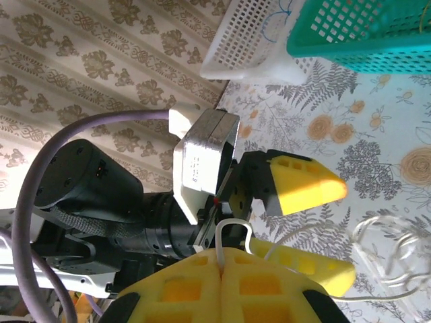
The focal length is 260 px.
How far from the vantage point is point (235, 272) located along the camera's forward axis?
72 mm

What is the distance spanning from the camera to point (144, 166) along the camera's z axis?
736mm

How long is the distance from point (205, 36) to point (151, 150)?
0.34 m

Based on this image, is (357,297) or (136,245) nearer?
(136,245)

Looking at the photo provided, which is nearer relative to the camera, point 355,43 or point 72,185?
point 72,185

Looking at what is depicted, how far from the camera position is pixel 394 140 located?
0.29 metres

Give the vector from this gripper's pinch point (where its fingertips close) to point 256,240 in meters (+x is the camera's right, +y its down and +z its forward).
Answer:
(0.023, 0.014, 0.070)

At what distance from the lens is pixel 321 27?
33.8cm

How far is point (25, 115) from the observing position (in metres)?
0.59

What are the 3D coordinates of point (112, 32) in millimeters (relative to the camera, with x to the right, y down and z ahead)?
(-246, -301, 609)

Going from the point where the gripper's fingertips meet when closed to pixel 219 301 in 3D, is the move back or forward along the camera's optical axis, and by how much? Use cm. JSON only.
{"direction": "back", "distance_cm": 3.4}

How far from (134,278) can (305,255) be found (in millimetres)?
174

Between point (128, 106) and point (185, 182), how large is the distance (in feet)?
1.85

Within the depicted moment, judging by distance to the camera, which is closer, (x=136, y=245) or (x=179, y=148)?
(x=179, y=148)

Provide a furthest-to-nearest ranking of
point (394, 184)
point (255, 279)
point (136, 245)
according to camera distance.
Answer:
point (394, 184) > point (136, 245) > point (255, 279)

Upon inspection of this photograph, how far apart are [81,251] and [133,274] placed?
5.5 centimetres

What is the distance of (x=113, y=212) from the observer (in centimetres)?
18.9

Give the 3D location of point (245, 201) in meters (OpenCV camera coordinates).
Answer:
(0.023, 0.033, 0.212)

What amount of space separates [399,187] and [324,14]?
233mm

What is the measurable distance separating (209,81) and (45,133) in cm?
43.3

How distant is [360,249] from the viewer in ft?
0.91

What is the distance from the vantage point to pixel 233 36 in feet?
1.90

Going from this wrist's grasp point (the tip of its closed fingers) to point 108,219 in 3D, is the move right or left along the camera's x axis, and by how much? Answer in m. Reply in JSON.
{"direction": "left", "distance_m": 0.080}

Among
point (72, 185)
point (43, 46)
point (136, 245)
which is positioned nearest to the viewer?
point (72, 185)

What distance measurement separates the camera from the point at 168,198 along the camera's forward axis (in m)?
0.22

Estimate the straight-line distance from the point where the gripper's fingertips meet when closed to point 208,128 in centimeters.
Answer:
8.3

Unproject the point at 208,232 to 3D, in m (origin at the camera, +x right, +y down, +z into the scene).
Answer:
(-0.006, 0.048, 0.176)
